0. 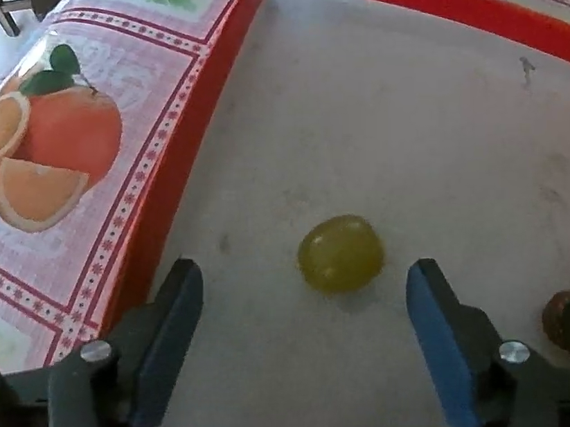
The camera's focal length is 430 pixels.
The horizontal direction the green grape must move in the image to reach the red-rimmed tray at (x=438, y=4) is right.
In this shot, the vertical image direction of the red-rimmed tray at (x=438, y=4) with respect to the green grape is up.
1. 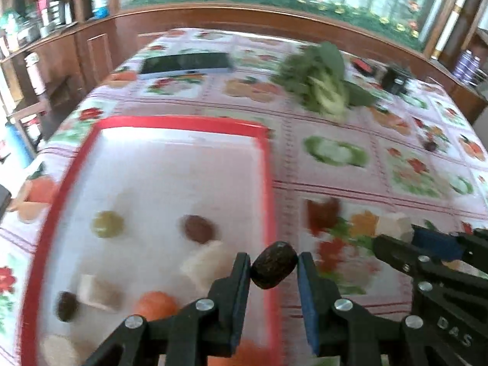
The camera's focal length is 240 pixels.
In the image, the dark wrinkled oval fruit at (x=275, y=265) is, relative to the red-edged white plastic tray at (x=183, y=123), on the right.
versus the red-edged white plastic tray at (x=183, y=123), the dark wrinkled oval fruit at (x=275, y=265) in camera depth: closer
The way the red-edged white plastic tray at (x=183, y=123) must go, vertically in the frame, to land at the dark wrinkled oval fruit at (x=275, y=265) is down.
